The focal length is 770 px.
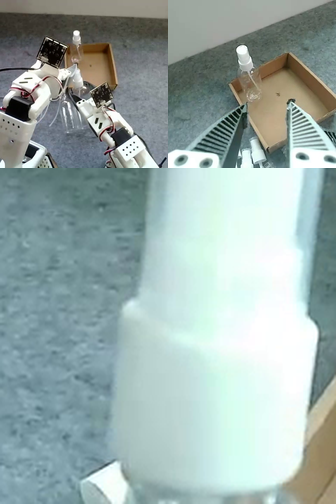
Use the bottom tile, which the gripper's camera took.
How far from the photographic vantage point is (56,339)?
34.4 centimetres

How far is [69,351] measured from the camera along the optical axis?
0.34m

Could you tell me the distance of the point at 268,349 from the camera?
0.08m

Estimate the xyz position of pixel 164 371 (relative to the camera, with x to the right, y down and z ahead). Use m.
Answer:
(0.000, 0.004, 0.079)

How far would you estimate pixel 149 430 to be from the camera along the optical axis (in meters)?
0.08

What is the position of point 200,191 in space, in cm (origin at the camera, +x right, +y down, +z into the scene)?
(0.3, -1.4, 7.5)

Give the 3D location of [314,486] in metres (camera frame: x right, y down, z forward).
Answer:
(0.049, 0.050, 0.255)

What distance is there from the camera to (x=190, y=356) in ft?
0.25

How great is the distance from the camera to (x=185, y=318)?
7.7 centimetres

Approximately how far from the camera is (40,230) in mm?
412

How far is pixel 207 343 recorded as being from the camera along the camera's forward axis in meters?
0.08

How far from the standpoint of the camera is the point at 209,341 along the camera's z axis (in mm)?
76
